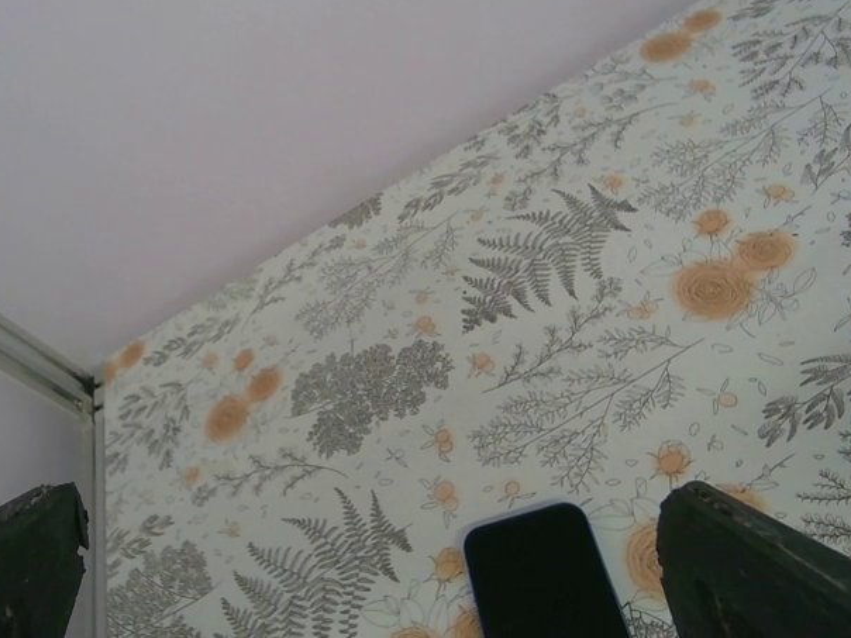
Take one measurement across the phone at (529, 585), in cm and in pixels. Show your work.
Actual size ~ 7.1 cm
Edges: (475, 600), (603, 567)
Size in pixels = sqrt((603 - 475)**2 + (600 - 567)**2) = 132 px
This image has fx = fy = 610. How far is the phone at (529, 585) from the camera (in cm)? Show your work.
Distance = focal length * actual size / size in pixels = 610 * 7.1 / 132 = 32.8 cm
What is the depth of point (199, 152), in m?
0.517
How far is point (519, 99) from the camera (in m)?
0.575
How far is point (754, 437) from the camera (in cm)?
32.5
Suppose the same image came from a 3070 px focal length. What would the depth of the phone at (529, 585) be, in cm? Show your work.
Distance = focal length * actual size / size in pixels = 3070 * 7.1 / 132 = 165.1 cm
